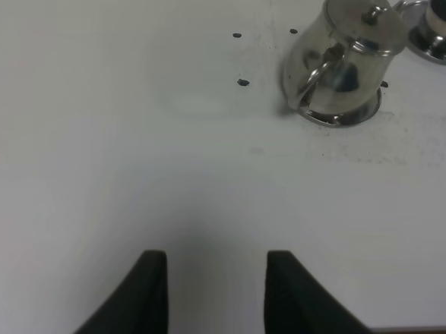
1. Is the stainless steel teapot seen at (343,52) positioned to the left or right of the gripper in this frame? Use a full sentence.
To grasp the stainless steel teapot seen at (343,52), the jaws have to slide right.
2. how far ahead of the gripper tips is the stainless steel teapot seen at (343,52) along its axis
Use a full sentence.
For the fingertips to be even with the stainless steel teapot seen at (343,52), the arm must advance 10.3 inches.
